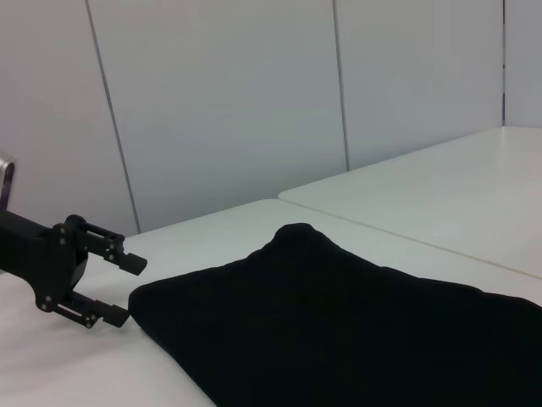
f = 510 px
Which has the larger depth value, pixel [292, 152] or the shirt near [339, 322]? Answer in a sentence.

Pixel [292, 152] sits farther back.

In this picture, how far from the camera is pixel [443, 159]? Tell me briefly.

Depth: 36.3 inches.

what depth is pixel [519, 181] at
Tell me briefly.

Roughly 29.2 inches from the viewpoint.

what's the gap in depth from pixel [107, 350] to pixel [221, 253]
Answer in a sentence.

I'd say 7.3 inches.

